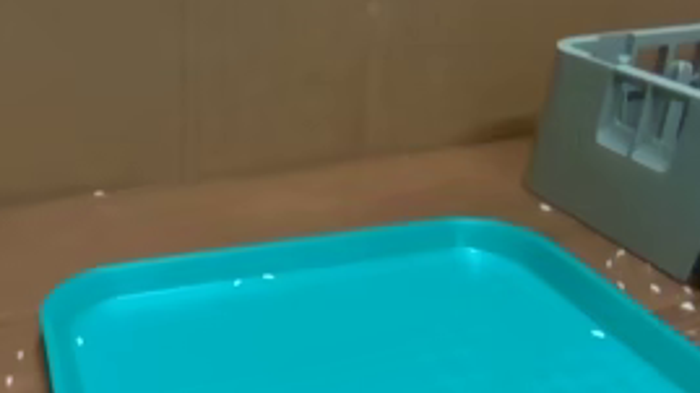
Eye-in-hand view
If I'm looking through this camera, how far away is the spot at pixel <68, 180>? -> About 59.6 cm.
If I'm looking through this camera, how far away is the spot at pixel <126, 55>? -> About 57.9 cm.
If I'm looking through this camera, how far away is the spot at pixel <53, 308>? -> About 42.2 cm.
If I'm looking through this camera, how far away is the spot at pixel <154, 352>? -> About 41.9 cm.
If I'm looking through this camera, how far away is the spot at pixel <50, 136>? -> About 57.7 cm.
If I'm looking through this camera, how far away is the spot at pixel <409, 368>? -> About 42.9 cm.
